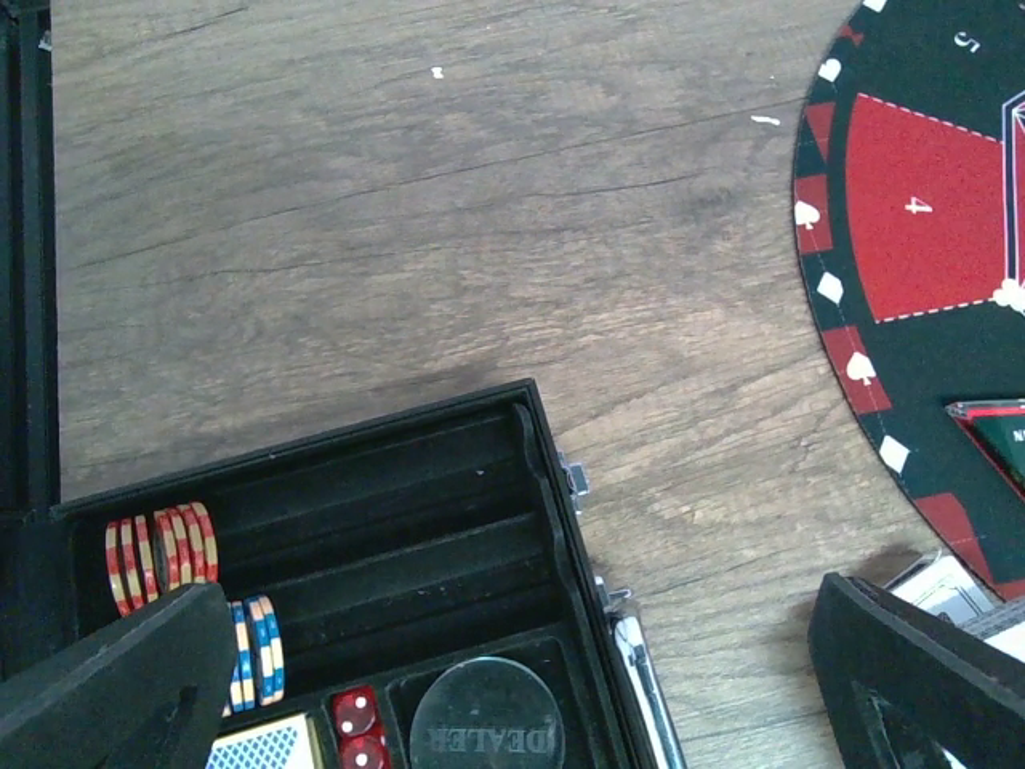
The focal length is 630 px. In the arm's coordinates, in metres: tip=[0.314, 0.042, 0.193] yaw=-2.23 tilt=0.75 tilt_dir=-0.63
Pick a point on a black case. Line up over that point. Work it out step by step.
Black case: at (410, 543)
Where the gripper would land: (535, 602)
Gap right in the picture ≈ -0.050 m
Gap up in the picture ≈ 0.024 m
Picture right, in the arm's axes = (cos(yaw), sin(yaw)) = (cos(-2.23), sin(-2.23)) = (-0.612, -0.790)
Picture up, in the arm's axes = (-sin(yaw), cos(yaw)) = (0.790, -0.612)
Move = gap right * picture right + gap up * picture up = -0.050 * (-0.612, -0.790) + 0.024 * (0.790, -0.612) = (0.050, 0.025) m
Goal = tip + move = (0.314, 0.042) + (0.050, 0.025) = (0.364, 0.067) m
Length of the move = sqrt(0.050^2 + 0.025^2) = 0.056 m
Lined up before the move (within 0.02 m)? 0.056 >= 0.02, so no
